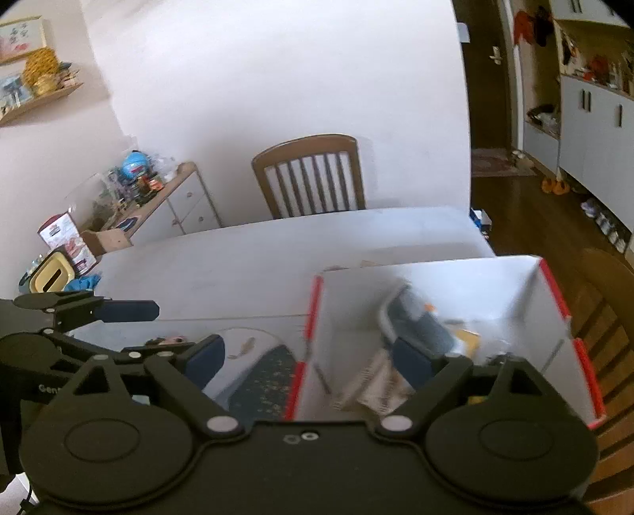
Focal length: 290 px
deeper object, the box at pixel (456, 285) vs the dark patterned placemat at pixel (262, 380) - The dark patterned placemat
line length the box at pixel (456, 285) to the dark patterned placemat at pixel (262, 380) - 11.0 inches
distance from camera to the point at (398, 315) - 12.1 inches
